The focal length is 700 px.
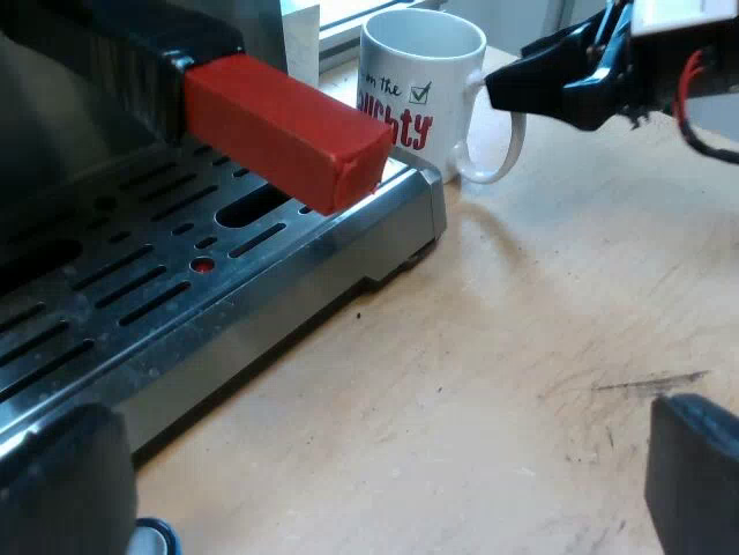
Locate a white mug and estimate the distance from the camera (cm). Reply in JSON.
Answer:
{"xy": [419, 80], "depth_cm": 42.6}

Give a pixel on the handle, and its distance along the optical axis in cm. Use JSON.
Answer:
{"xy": [497, 145], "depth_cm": 53.2}

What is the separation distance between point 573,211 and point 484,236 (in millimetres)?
74

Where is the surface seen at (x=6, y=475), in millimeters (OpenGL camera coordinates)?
(-49, -24, -92)

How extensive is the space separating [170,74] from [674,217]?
410mm

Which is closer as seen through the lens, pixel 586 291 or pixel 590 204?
pixel 586 291

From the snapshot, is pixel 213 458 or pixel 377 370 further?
pixel 377 370

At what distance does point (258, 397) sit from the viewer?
33.3 centimetres

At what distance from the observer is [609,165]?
0.52 m

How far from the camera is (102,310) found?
0.939ft

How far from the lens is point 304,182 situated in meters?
0.15

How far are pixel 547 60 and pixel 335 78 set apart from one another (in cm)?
24.8

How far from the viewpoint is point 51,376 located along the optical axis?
25.9 centimetres

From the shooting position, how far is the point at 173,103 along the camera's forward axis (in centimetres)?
15.8

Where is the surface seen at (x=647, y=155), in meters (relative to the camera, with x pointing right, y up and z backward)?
(0.206, 0.107, -0.541)

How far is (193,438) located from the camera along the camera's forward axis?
0.31m

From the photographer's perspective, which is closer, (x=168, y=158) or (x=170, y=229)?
(x=170, y=229)

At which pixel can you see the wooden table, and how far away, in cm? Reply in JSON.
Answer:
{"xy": [543, 348], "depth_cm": 37.7}

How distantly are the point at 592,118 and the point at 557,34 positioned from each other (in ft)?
0.23

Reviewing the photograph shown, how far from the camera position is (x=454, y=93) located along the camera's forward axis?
17.31 inches
